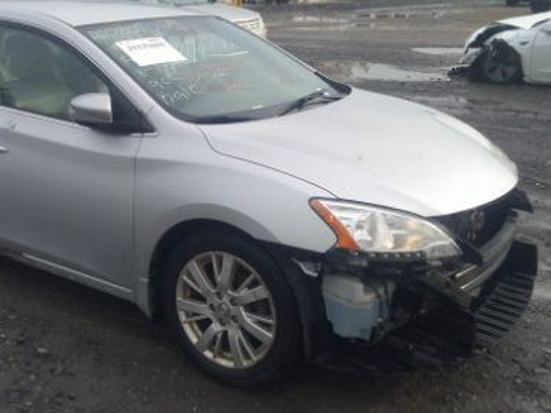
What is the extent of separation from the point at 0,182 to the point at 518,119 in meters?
7.09

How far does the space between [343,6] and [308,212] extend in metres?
39.5

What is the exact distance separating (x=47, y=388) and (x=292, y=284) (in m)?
1.26

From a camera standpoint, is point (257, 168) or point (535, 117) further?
point (535, 117)

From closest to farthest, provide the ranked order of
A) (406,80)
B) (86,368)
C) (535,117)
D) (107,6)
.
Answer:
(86,368)
(107,6)
(535,117)
(406,80)

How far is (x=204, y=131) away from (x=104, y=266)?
851mm

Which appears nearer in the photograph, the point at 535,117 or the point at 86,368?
the point at 86,368

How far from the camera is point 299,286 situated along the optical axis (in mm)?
2874

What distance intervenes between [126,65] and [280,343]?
156 cm

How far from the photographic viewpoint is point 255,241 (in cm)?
294

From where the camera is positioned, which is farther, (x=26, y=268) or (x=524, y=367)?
(x=26, y=268)

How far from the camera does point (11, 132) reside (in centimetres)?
363

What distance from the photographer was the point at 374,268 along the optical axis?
9.15 feet

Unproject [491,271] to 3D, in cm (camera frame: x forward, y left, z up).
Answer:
(327, -95, -28)

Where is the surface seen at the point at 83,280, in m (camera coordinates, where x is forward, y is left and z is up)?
(3.57, 0.98, -0.38)

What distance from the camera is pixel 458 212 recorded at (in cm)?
304

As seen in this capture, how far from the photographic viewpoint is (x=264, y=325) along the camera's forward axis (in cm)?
308

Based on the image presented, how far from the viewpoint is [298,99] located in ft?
12.8

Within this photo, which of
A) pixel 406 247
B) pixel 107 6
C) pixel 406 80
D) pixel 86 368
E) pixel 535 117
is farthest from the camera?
pixel 406 80

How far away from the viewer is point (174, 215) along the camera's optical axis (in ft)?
10.2

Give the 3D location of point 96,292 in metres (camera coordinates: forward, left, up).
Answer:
(4.14, 1.06, -0.51)

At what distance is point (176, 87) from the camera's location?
3527 millimetres

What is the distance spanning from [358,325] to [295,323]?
0.27m
